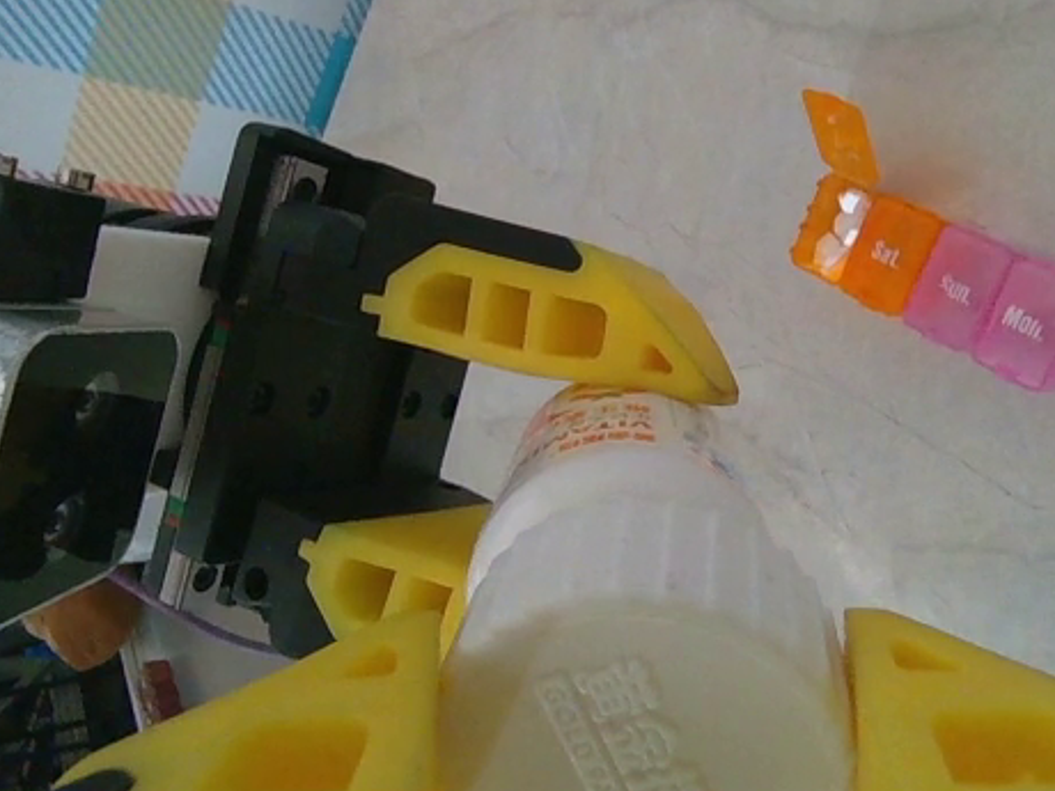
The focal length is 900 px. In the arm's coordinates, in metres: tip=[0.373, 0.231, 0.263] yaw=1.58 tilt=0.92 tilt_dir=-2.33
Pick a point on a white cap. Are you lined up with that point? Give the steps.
White cap: at (652, 721)
Where the gripper would land if lowered straight down: (632, 673)
Error right in the image ~ 0.009 m
Error up in the image ~ -0.001 m
Image right, in the arm's axes = (cos(yaw), sin(yaw)) = (cos(1.58), sin(1.58)) = (-0.009, 1.000)
Image up, in the arm's axes = (-sin(yaw), cos(yaw)) = (-1.000, -0.009)
Move = error right * image right + error up * image up = 0.009 * (-0.009, 1.000) + (-0.001) * (-1.000, -0.009) = (0.001, 0.009) m
Goal = tip + move = (0.373, 0.231) + (0.001, 0.009) = (0.374, 0.240) m
Length of the move = sqrt(0.001**2 + 0.009**2) = 0.009 m
Lined up (within 0.02 m)? 0.009 < 0.02, so yes
